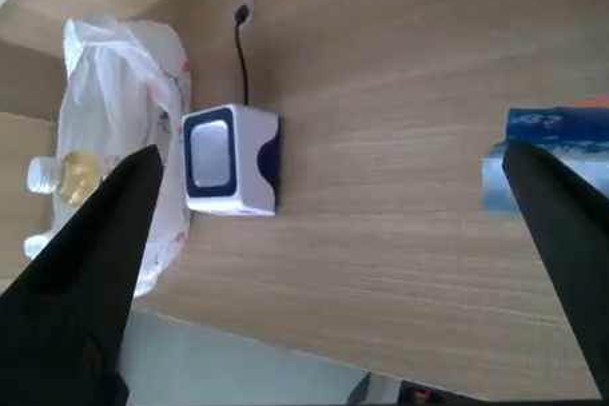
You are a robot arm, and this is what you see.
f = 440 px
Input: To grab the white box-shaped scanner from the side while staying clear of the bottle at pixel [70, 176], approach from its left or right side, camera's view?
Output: right
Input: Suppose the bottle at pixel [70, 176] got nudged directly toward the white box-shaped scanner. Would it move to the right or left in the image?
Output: right
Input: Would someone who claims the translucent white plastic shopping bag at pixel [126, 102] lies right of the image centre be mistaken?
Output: yes
